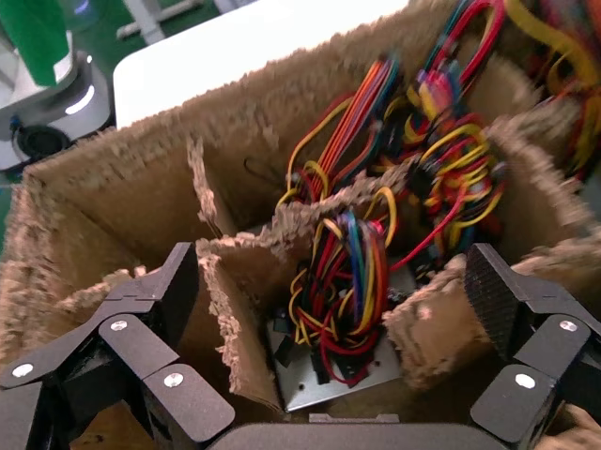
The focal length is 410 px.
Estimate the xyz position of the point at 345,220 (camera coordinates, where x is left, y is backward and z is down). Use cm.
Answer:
(-2.4, -22.2, -0.2)

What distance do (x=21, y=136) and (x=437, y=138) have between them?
202.5 cm

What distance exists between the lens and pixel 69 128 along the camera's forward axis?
1.811m

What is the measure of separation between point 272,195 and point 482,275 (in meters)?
0.233

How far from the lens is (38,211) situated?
0.856ft

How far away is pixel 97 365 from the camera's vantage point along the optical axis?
92 mm

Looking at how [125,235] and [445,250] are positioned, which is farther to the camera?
[125,235]

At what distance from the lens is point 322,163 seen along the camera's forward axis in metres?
0.282

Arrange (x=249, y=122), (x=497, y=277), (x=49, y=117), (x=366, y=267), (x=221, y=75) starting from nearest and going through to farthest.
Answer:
1. (x=497, y=277)
2. (x=366, y=267)
3. (x=249, y=122)
4. (x=221, y=75)
5. (x=49, y=117)

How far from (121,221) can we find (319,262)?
16.7 cm

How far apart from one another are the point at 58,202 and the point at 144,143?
0.071 m

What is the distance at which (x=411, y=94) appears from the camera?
28.9 cm

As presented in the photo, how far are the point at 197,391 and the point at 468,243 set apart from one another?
196 millimetres

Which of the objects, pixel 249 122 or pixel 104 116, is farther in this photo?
pixel 104 116

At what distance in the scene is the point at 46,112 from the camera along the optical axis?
1731mm

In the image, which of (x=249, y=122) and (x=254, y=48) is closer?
(x=249, y=122)

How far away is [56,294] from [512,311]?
238 mm

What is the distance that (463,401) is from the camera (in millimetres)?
258

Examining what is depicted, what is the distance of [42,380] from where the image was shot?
3.30 inches

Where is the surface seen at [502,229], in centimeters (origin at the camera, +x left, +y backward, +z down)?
(-12.7, -25.4, 0.3)

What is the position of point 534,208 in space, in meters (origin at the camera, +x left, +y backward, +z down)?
(-0.125, -0.216, -0.009)

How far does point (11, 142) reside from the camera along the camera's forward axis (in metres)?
1.786

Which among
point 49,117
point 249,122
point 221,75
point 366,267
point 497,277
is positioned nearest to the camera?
point 497,277
